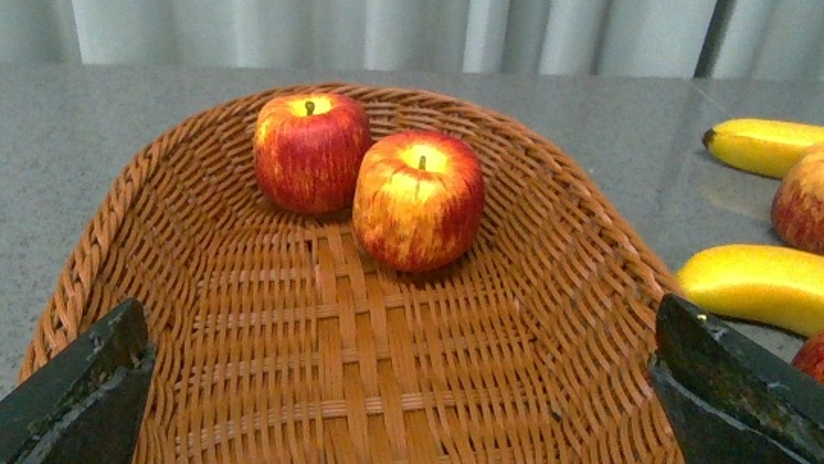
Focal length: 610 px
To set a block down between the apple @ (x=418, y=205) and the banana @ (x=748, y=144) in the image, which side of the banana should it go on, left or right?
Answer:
Left.
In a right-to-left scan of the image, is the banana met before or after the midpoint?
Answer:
Before.
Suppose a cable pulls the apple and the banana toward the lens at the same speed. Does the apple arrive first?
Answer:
Yes.
